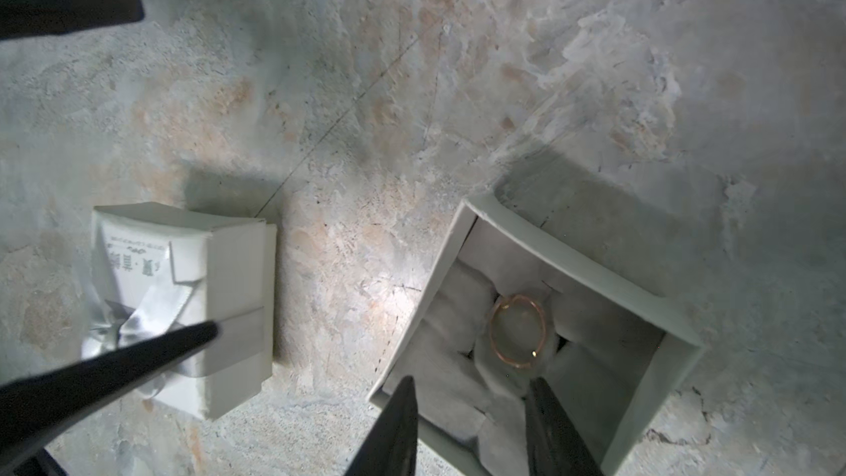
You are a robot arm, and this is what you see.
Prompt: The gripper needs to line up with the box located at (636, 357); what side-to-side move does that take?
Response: Roughly 5.1 centimetres right for the box located at (636, 357).

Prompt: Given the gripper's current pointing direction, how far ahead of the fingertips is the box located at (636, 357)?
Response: Looks like 1.1 centimetres.

